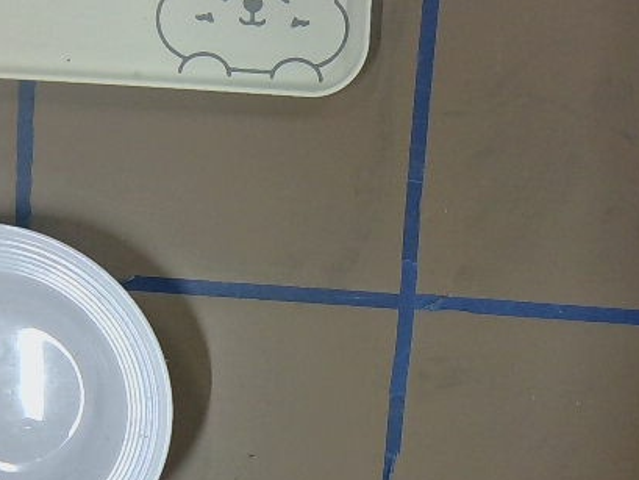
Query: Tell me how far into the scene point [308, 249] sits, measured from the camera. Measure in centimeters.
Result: 46.4
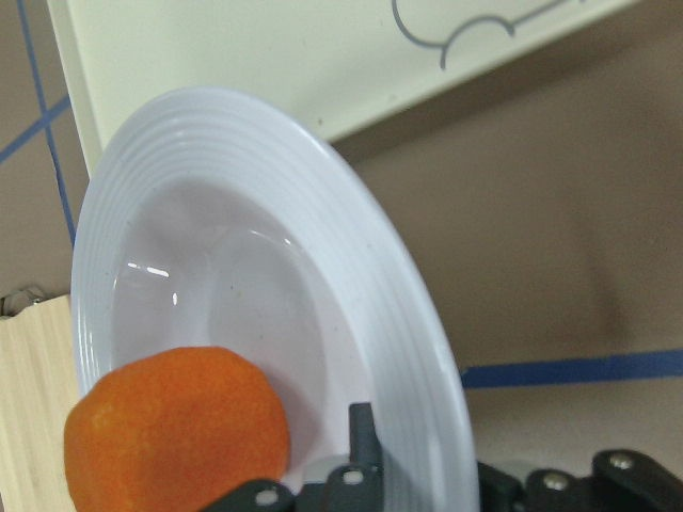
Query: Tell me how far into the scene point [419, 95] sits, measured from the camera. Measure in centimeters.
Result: 23.1
